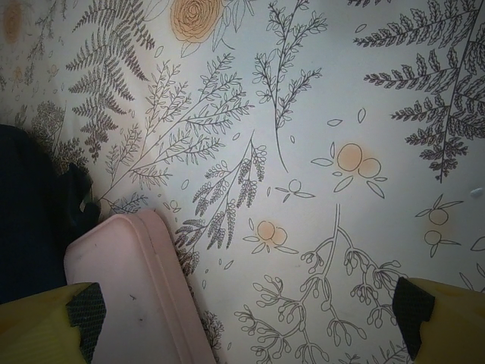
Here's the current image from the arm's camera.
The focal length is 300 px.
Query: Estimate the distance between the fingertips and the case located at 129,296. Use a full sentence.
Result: The Euclidean distance from the gripper fingertips to the case located at 129,296 is 110 millimetres.
